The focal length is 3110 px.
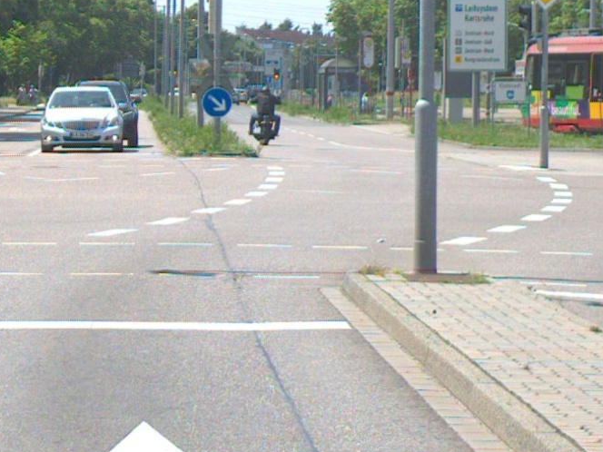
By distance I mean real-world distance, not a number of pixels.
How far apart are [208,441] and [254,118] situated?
5252 centimetres

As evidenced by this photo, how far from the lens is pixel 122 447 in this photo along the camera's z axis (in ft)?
42.2

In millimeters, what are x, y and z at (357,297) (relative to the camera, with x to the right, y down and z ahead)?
(385, 487, 21612)

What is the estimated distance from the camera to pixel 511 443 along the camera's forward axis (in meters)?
13.2

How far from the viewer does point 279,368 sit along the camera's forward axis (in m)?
16.5

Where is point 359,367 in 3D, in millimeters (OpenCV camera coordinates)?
(303, 745, 16592)

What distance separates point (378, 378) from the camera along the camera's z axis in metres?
16.0

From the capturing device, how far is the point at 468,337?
17.0 meters

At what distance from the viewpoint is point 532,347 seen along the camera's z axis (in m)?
16.4

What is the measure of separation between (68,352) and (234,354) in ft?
3.03

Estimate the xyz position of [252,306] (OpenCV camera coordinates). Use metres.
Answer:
(-0.33, 0.53, 20.94)

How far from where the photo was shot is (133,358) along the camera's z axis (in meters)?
17.0

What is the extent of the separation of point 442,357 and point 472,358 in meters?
0.84

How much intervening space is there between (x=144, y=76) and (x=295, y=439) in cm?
5577

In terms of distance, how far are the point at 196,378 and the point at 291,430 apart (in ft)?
7.53

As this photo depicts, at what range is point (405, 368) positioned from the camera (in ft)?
53.9

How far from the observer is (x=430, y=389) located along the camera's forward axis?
15.4 meters
